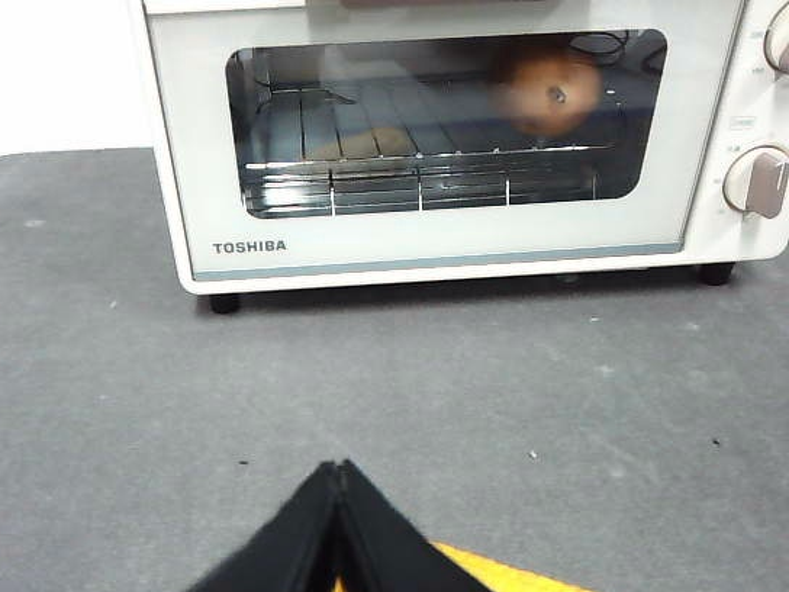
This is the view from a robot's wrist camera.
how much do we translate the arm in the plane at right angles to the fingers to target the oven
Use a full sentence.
For a straight-on approach to the oven, shift the end effector 0.038 meters right and 0.038 meters up.
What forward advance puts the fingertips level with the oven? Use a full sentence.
Projected onto the approach axis, the distance from the fingertips to the oven comes to 0.269 meters.
